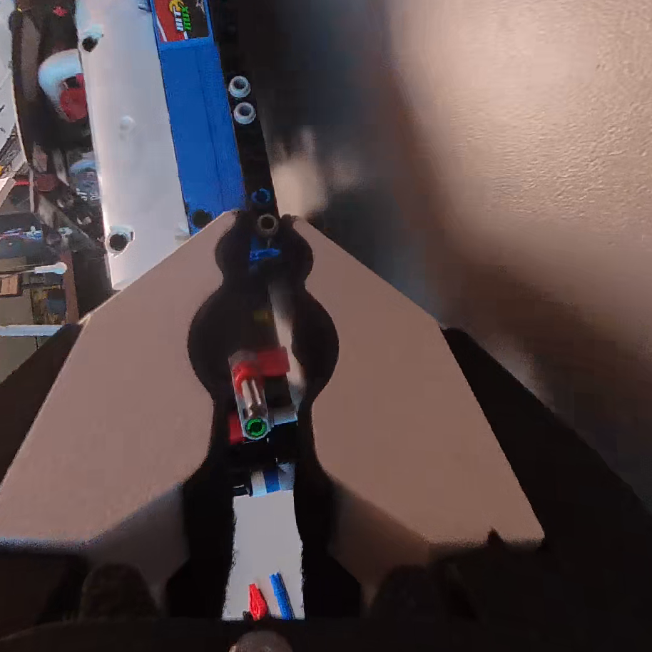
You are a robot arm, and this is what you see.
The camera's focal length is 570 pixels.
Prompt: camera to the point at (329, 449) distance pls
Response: about 7.7 centimeters

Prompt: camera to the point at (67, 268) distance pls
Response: about 58.7 centimeters

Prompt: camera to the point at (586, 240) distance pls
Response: about 10.2 centimeters

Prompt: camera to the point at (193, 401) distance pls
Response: about 8.1 centimeters

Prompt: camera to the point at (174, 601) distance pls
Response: about 24.6 centimeters

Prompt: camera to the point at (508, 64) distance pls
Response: about 10.8 centimeters

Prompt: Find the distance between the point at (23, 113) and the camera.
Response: about 16.1 centimeters

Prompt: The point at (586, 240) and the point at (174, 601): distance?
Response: about 22.1 centimeters

